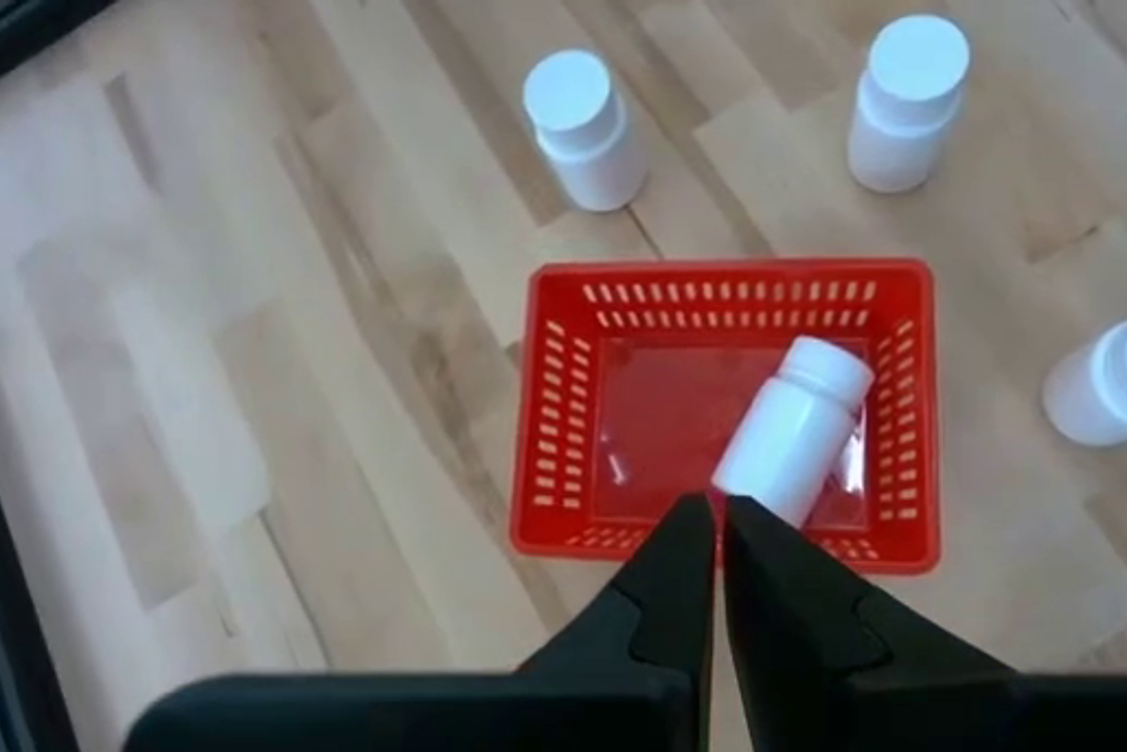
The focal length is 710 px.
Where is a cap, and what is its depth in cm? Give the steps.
Pixel: (917, 62)
Endpoints: (869, 59), (963, 80)
Apparent size = sqrt((963 - 869)^2 + (80 - 59)^2) = 96 px
Real size: about 3.5 cm
Distance = focal length * real size / apparent size = 710 * 3.5 / 96 = 25.9 cm
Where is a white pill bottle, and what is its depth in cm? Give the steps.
Pixel: (801, 419)
Endpoints: (752, 404), (840, 450)
Apparent size = sqrt((840 - 752)^2 + (450 - 404)^2) = 99 px
Real size: about 3.8 cm
Distance = focal length * real size / apparent size = 710 * 3.8 / 99 = 27.3 cm
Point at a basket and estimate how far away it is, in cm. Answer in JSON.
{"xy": [658, 338], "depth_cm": 32.6}
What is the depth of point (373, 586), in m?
0.329
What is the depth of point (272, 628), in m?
0.333
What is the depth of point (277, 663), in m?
0.330
